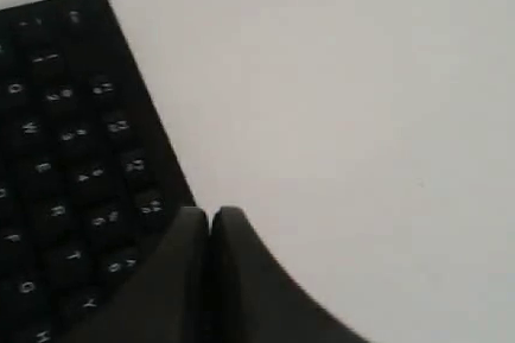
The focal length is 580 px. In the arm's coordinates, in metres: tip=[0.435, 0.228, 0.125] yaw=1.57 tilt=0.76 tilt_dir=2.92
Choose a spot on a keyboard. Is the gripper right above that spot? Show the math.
Keyboard: pixel (4, 180)
Spot straight below the gripper: (130, 316)
Gap right in the image ≈ -0.055 m
Gap up in the image ≈ 0.049 m
Image right, in the arm's axes = (cos(yaw), sin(yaw)) = (cos(1.57), sin(1.57)) = (0.001, 1.000)
Image up, in the arm's axes = (-sin(yaw), cos(yaw)) = (-1.000, 0.001)
Move = gap right × image right + gap up × image up = -0.055 × (0.001, 1.000) + 0.049 × (-1.000, 0.001) = (-0.049, -0.055) m
New position = tip + move = (0.435, 0.228) + (-0.049, -0.055) = (0.386, 0.173) m
Distance to move = √((-0.049)² + (-0.055)²) = 0.074 m
Lined up (within 0.02 m)? 0.074 ≥ 0.02, so no
